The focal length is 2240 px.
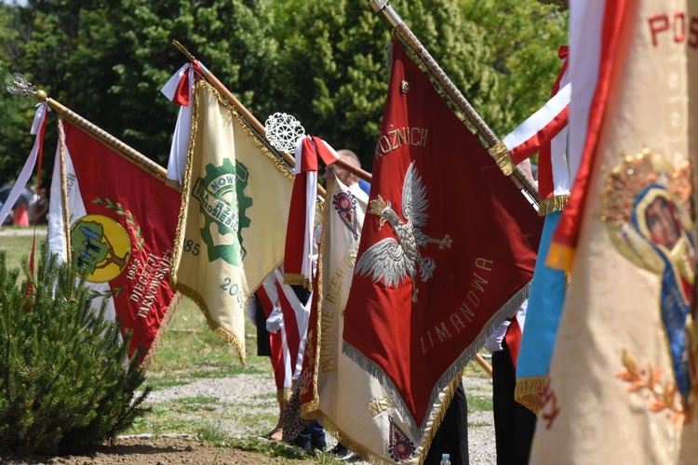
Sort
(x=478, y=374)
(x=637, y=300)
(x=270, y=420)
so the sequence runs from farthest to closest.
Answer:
(x=478, y=374), (x=270, y=420), (x=637, y=300)

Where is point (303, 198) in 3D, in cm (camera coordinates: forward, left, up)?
(1313, 26, 20)

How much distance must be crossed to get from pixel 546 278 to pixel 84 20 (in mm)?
67381

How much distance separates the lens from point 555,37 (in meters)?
69.3

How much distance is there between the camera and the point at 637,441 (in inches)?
181

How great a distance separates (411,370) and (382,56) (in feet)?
151

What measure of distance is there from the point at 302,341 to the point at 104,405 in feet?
13.5

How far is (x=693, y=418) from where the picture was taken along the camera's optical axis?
15.5 feet

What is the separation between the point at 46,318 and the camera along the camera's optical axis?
11.9 metres

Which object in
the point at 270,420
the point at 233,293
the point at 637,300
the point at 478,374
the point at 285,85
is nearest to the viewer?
the point at 637,300

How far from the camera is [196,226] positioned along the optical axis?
555 inches

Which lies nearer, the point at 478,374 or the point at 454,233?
the point at 454,233

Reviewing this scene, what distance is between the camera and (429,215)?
10555 mm

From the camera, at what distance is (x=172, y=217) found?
15172mm

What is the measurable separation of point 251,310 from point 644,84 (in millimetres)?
12883

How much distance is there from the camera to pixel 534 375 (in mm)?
8211

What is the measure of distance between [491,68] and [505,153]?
188ft

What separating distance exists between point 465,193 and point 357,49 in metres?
47.0

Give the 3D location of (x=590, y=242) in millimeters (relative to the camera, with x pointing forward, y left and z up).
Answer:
(4730, -509, -21)

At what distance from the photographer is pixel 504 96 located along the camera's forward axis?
6203 cm

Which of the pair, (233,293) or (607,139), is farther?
(233,293)

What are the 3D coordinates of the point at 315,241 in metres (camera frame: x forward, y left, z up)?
(14.16, 0.21, -0.06)
